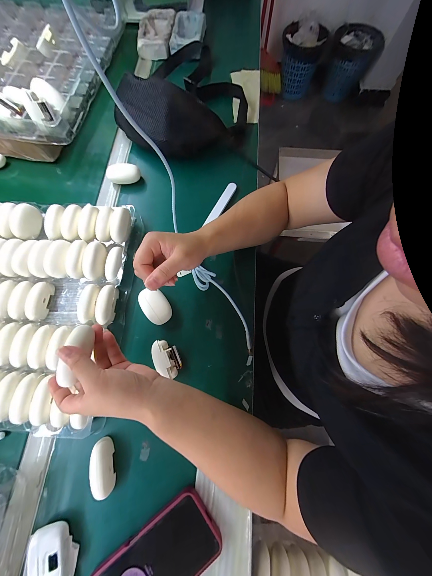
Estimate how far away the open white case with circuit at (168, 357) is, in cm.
32.2
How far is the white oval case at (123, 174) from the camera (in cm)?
43.6
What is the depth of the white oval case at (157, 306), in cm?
34.8
